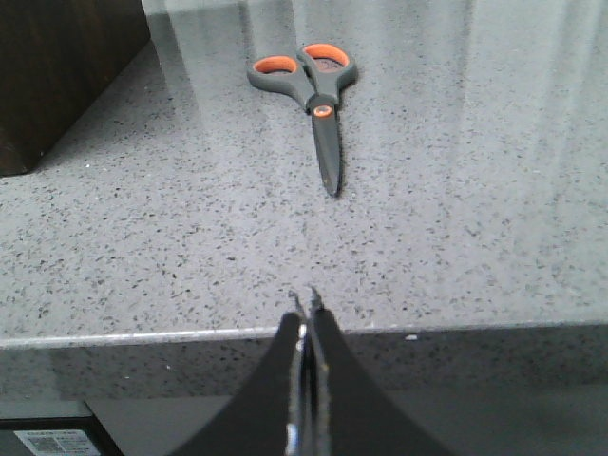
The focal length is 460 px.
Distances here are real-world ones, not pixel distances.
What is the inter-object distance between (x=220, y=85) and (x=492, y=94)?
0.20m

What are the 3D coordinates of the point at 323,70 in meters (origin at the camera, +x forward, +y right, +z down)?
(0.359, 0.012, -0.114)

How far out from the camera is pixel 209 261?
202 mm

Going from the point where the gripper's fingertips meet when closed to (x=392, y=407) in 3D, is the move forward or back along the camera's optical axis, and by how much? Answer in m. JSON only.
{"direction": "back", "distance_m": 0.043}

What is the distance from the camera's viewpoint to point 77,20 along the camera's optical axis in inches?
13.22

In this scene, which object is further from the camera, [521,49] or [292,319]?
[521,49]

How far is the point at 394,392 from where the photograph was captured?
179 millimetres

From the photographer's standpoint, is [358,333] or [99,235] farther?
[99,235]

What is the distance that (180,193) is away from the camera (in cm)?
24.8

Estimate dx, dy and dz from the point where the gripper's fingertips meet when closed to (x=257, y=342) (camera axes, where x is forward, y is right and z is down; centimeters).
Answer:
(5.3, -1.9, 1.4)

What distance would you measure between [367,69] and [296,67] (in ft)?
0.18

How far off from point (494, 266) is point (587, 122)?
13.7 centimetres

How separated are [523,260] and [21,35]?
0.969ft

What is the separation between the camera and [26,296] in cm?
19.7

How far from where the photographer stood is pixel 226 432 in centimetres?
6.7

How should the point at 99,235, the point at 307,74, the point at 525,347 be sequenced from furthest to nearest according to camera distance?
1. the point at 307,74
2. the point at 99,235
3. the point at 525,347

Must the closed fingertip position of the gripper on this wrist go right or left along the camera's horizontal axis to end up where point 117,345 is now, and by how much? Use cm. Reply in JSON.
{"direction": "left", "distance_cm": 7.1}

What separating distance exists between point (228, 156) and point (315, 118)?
0.191ft

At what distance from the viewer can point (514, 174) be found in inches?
9.10

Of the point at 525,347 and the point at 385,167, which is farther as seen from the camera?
the point at 385,167

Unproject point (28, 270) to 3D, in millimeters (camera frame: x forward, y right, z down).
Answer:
(210, -125, 23)

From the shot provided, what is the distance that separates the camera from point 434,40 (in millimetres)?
393

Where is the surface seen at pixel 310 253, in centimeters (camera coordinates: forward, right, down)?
(20.0, 0.1, 1.5)

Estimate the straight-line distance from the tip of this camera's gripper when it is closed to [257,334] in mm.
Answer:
56

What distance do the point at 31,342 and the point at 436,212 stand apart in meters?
0.17

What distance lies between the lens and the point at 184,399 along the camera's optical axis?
0.614 feet

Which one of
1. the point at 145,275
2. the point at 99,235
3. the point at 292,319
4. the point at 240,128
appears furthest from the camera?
the point at 240,128
